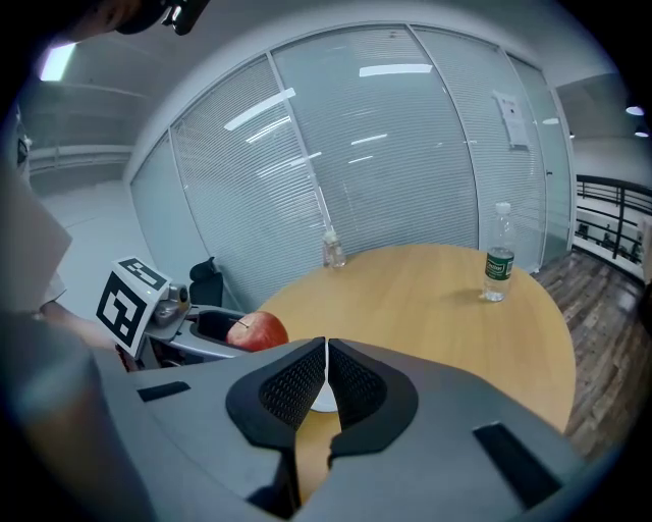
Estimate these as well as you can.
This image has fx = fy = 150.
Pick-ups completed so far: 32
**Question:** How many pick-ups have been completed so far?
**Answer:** So far, 32 pick-ups have been completed.

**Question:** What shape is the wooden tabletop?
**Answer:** Round

**Question:** As seen in the photo, which lies farther from the camera: point 235,221 or the apple at 257,331?
**Answer:** point 235,221

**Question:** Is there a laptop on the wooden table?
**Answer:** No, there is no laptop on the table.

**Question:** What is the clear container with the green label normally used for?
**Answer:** It is normally used for holding drinking water.

